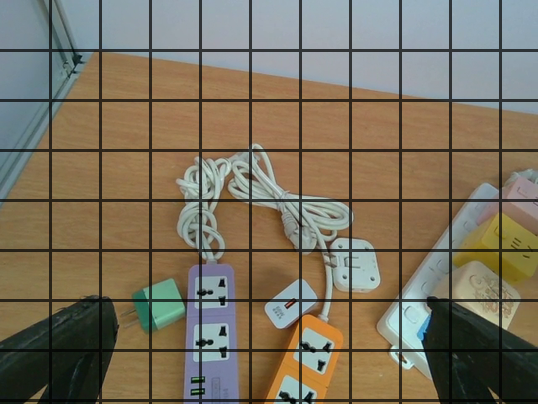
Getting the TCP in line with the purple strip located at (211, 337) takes 0.06m left and 0.19m down.
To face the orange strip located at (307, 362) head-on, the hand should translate 0.04m right and 0.21m down.
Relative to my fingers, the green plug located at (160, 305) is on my left.
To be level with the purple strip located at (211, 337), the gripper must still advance 0.16m.
